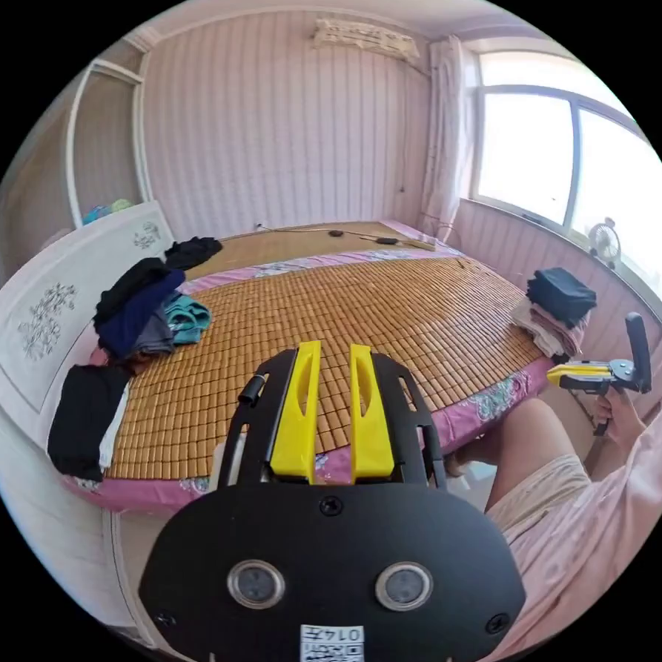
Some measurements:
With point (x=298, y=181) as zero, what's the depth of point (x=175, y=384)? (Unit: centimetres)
Approximately -113.3 cm
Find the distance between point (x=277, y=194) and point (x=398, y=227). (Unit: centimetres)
Approximately 111.1 cm
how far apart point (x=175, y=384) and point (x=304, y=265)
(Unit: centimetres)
Approximately 74.8 cm
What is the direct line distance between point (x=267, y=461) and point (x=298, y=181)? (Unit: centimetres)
Approximately 205.7 cm
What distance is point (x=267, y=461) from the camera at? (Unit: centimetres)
Approximately 6.0 cm
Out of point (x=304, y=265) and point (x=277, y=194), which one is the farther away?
Point (x=277, y=194)
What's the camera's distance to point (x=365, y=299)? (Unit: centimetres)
Approximately 71.3 cm
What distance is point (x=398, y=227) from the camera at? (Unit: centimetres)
Approximately 164.6 cm
